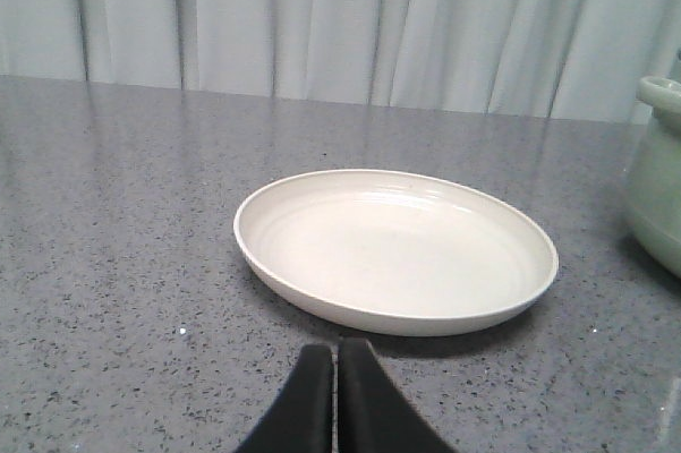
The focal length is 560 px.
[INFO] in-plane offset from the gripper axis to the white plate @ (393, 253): right by 4.4cm; down by 7.1cm
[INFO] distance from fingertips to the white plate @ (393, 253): 24.8cm
